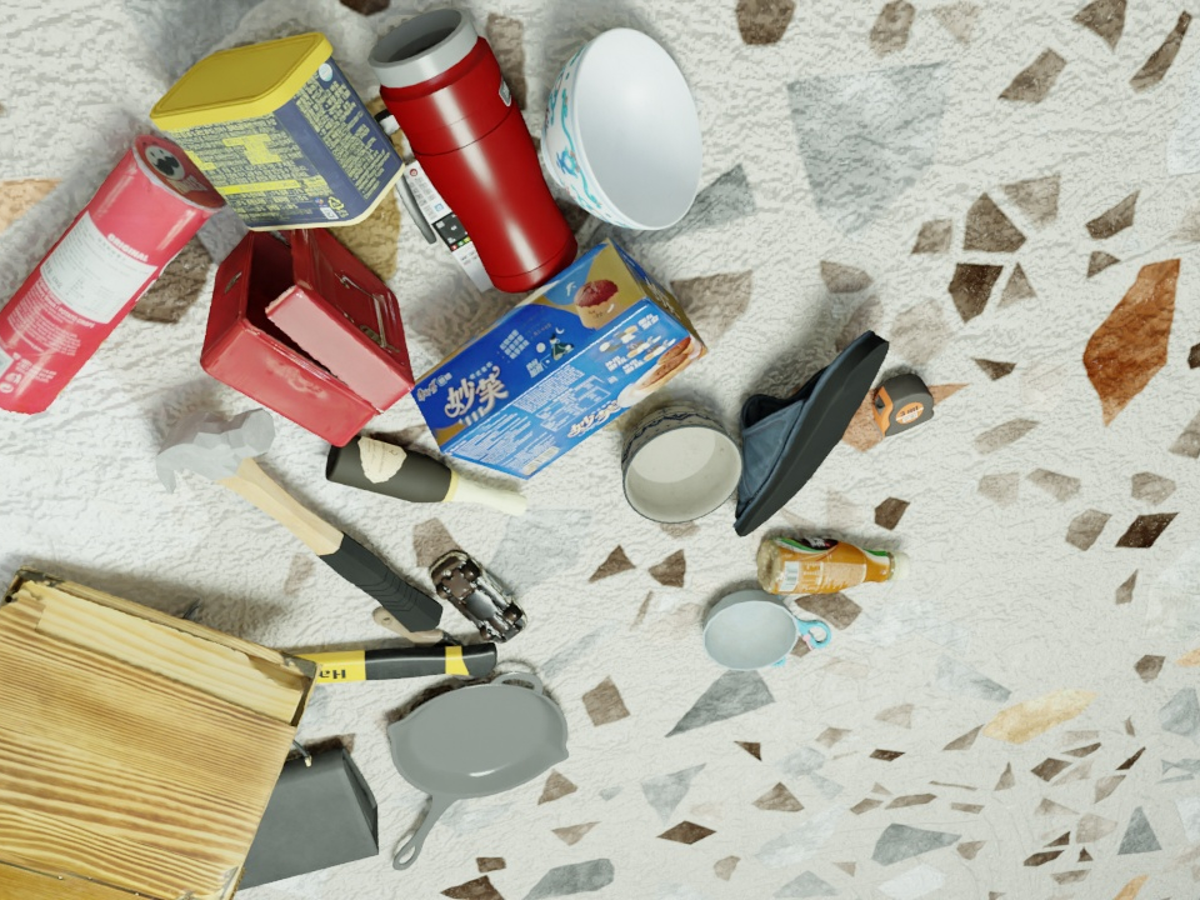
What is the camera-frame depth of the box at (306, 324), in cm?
85.9
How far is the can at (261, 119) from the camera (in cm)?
78.6
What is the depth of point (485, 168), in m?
0.807
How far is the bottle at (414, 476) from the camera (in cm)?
104.1
